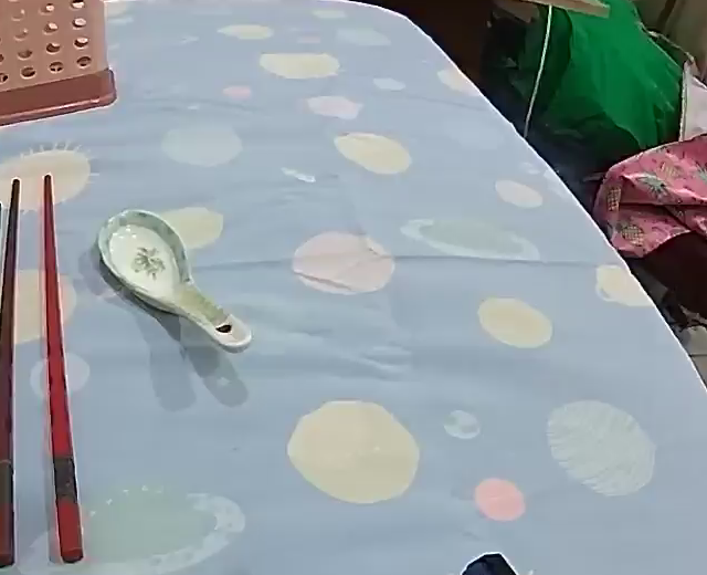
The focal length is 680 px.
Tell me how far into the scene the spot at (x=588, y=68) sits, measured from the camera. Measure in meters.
about 0.967 m

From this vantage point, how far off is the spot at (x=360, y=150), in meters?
about 0.420 m

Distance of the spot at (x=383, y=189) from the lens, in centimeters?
about 38.7 cm

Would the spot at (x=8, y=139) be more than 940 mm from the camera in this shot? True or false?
false

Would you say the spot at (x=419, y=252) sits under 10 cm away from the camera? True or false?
false

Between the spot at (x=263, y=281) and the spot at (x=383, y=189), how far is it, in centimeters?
about 10.9 cm

